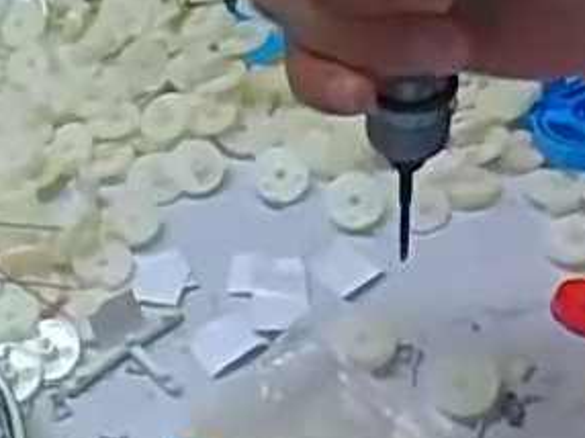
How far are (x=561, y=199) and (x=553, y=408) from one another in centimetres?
9.6

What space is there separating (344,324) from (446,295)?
4.3 centimetres

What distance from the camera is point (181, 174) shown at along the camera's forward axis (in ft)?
1.63

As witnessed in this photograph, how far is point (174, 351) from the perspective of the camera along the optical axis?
44.0 cm

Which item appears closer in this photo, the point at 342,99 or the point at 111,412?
the point at 342,99

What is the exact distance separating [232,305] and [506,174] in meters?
0.13

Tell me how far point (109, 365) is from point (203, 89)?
13.3cm

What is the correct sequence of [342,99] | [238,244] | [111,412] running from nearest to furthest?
[342,99], [111,412], [238,244]

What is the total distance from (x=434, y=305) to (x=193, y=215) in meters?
0.10

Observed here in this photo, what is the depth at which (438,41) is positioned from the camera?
26.6 centimetres

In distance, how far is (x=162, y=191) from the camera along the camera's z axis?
492 mm

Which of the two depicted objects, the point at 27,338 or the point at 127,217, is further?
the point at 127,217

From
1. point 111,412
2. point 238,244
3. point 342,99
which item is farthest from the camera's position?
point 238,244

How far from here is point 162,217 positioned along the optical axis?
1.589ft

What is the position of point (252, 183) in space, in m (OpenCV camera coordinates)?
(-0.017, -0.015, 0.498)

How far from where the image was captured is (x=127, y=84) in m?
0.52

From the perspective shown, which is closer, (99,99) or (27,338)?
(27,338)

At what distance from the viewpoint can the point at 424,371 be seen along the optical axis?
0.43 m

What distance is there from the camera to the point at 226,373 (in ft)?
1.42

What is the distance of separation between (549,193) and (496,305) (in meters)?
0.06

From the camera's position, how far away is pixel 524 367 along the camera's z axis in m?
0.43

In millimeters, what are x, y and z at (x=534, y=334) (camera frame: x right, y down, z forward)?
(88, 42, 448)

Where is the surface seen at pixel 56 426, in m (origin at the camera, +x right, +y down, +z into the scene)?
(-0.083, 0.073, 0.417)
